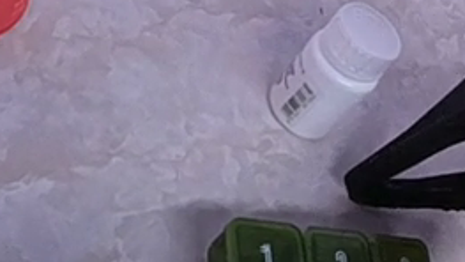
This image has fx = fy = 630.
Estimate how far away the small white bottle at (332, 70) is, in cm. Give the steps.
Actual size ~ 2.9 cm
Edges: (308, 46), (361, 98)
Size in the image = sqrt((361 - 308)**2 + (98 - 46)**2) = 74 px
Distance = focal length * actual size / size in the image = 630 * 2.9 / 74 = 24.7 cm
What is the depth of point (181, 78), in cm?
25.9
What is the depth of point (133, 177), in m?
0.23
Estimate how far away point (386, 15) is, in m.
0.34
